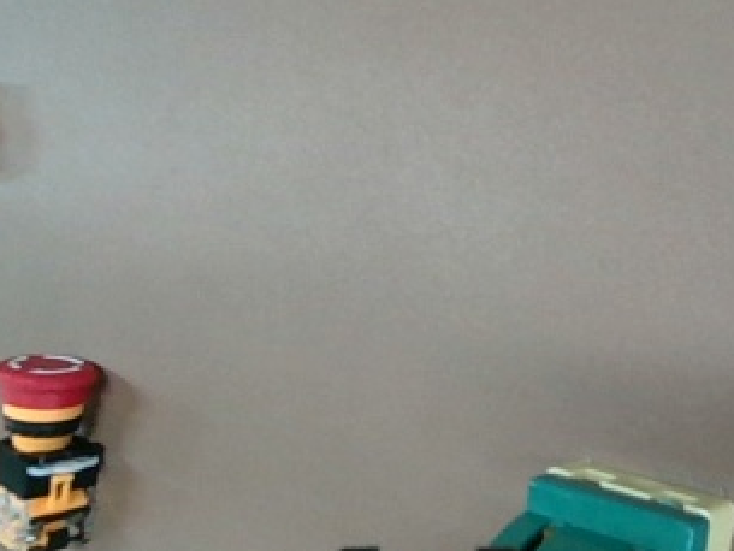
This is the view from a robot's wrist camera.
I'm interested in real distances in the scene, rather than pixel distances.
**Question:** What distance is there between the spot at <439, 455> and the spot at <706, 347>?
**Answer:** 9.0 cm

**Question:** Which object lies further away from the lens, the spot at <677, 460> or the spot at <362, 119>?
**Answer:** the spot at <362, 119>

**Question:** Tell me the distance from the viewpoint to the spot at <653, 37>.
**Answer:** 23.2 cm

